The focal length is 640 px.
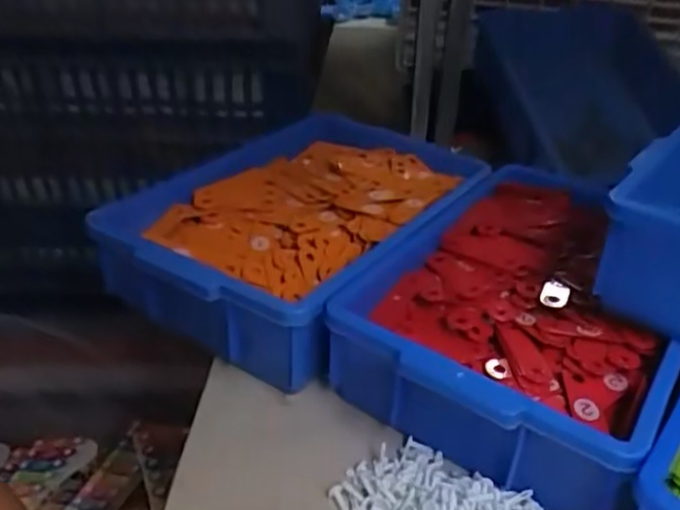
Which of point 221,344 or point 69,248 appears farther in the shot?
point 69,248

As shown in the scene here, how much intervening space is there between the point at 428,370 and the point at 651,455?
146 mm

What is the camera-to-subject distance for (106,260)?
1.888ft

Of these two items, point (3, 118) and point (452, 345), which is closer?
point (452, 345)

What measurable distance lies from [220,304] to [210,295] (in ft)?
0.034

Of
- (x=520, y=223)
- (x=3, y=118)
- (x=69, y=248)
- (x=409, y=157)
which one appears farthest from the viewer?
(x=69, y=248)

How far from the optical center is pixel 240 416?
51.5cm

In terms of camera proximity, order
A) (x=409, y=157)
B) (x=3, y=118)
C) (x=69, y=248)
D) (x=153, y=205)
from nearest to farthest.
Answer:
1. (x=153, y=205)
2. (x=409, y=157)
3. (x=3, y=118)
4. (x=69, y=248)

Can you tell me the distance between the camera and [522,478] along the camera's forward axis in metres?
0.443

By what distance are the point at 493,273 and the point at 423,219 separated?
0.091 m

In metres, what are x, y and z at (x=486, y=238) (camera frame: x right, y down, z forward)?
(0.137, -0.015, 0.589)

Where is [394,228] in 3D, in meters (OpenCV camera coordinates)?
(0.051, -0.025, 0.593)

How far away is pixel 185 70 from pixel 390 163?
34.0cm

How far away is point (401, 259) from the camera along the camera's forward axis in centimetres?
56.7

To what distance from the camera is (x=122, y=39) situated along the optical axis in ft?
2.945

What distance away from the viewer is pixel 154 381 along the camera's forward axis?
1.045 metres

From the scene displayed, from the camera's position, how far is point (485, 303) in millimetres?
532

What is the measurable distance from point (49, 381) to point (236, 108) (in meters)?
0.545

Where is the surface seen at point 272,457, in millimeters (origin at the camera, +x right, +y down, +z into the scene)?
(-51, 153, 484)

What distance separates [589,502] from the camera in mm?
414

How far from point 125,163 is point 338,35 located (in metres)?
0.558

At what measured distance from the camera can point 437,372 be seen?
430 millimetres

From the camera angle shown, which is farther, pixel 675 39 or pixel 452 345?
pixel 675 39
